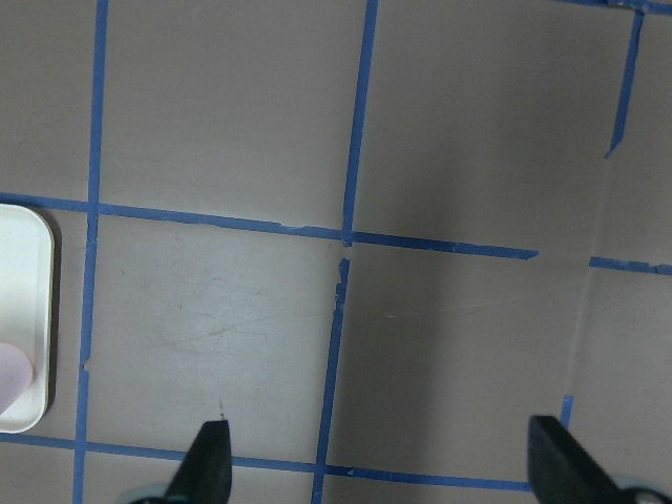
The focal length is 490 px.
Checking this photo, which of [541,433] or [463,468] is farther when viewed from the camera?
[463,468]

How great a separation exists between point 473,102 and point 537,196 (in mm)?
109

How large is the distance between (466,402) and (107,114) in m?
0.444

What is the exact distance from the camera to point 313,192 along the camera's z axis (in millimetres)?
462

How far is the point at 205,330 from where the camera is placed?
1.567 feet

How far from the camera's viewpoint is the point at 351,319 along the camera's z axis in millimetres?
479

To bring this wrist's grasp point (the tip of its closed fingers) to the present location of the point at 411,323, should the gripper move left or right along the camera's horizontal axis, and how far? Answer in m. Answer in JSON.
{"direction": "right", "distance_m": 0.059}

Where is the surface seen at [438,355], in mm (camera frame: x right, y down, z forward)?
(99, 101, 485)

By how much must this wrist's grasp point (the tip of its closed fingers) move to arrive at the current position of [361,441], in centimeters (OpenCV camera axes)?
(1.1, 13.3, 33.5)

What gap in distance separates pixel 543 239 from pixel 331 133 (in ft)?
0.749

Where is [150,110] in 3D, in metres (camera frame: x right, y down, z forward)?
(-0.174, -0.132, 0.450)

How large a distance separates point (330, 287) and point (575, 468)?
36.4 cm

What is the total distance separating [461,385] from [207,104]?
367mm

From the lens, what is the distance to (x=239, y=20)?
441mm

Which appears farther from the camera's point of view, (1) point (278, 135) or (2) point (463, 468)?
(2) point (463, 468)

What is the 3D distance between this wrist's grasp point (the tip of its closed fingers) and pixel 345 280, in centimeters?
31.5

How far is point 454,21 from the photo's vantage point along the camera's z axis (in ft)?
1.458

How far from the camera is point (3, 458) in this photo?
1.611 ft

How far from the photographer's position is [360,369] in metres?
0.485

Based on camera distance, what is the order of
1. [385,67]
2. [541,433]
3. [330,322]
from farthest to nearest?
[330,322], [385,67], [541,433]

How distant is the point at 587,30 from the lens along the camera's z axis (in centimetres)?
44.7

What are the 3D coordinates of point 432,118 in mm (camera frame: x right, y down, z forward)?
(87, -127, 455)

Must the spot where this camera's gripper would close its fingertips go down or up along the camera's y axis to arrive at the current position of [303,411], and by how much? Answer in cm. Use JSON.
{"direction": "down", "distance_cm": 10.1}

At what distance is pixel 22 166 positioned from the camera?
0.454 meters

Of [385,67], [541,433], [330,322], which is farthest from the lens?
[330,322]

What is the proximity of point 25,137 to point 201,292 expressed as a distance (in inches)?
8.48
